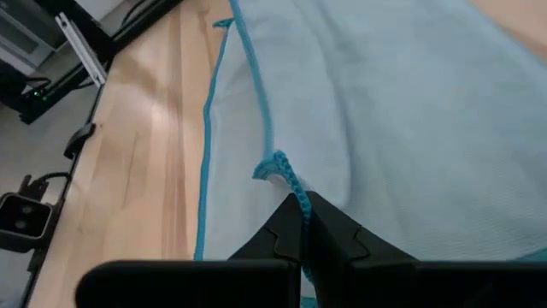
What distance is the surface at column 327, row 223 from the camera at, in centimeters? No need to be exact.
~8 cm.
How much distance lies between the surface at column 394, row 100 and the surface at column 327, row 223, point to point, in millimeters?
~119 mm.
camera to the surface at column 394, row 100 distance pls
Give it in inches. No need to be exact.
~7 in.
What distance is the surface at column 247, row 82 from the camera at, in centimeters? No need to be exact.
~26 cm.
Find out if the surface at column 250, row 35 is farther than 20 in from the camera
No.
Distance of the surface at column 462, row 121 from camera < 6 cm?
No.
